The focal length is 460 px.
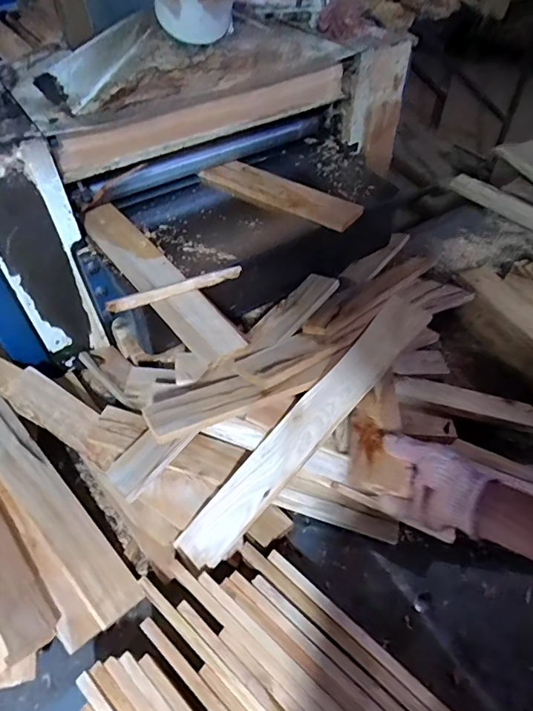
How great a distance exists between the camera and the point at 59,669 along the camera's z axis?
0.582 meters

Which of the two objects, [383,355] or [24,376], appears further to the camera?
[24,376]

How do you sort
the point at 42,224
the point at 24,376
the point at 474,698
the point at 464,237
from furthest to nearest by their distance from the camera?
the point at 464,237 → the point at 24,376 → the point at 42,224 → the point at 474,698

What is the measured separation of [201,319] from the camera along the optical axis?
609 mm

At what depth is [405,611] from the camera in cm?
60.2

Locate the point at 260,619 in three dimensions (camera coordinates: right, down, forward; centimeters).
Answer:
(-0.7, 32.6, 56.5)

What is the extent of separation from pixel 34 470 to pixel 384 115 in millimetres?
903

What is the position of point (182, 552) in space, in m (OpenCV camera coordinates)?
(-0.118, 0.278, 0.644)

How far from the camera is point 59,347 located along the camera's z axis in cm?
82.8

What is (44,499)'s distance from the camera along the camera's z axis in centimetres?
65.9

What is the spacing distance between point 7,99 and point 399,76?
69.0cm

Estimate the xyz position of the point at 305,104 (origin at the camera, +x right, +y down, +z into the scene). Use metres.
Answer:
(0.070, -0.449, 0.818)

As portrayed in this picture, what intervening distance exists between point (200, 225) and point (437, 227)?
643mm

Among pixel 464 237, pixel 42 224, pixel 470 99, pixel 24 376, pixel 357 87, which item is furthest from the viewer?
pixel 470 99

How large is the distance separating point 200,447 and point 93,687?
1.059 feet

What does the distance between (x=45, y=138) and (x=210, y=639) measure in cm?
67.7

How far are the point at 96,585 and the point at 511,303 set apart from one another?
0.849 meters

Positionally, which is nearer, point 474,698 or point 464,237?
point 474,698

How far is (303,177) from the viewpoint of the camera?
908 millimetres

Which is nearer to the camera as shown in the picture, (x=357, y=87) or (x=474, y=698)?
(x=474, y=698)

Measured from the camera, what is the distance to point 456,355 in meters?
0.904

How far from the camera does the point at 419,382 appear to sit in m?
0.786

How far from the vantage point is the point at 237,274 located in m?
0.673
